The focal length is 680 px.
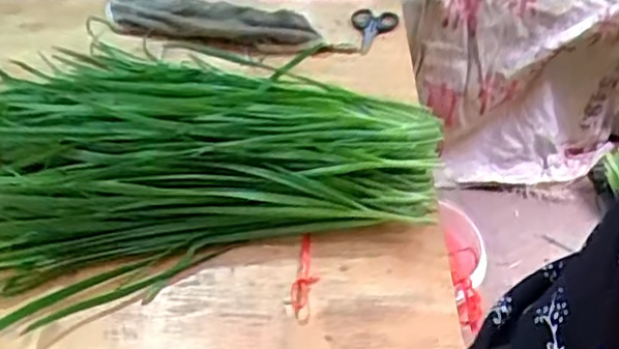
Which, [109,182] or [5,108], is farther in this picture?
[5,108]

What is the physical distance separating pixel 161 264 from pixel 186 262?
0.020 m

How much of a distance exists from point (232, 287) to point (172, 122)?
17.3 cm

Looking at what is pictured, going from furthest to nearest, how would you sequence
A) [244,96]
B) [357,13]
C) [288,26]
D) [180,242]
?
1. [357,13]
2. [288,26]
3. [244,96]
4. [180,242]

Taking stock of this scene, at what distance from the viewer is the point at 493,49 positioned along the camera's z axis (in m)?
1.535

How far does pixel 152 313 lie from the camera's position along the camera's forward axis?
1.721ft

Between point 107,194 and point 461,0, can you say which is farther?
point 461,0

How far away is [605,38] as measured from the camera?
5.019ft

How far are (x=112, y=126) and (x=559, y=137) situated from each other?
127.6cm

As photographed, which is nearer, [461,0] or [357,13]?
[357,13]

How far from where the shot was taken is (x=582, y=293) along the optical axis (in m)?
0.255

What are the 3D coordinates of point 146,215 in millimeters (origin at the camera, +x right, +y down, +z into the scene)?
(-139, 35, 580)

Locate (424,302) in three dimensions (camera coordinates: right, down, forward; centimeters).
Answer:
(9.1, 10.1, 53.2)

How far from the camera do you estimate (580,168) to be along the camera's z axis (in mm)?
1624

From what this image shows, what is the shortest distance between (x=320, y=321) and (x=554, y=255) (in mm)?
1075

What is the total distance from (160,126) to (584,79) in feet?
4.083

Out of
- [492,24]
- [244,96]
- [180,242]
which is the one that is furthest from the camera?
[492,24]

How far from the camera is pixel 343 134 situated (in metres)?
0.616

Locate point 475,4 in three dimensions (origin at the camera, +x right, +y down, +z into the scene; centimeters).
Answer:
(37.4, -38.2, 152.3)

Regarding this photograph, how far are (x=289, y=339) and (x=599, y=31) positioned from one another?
1.290 metres

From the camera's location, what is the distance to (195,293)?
539 millimetres

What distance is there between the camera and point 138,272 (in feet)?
1.822

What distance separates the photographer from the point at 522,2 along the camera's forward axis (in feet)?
5.013
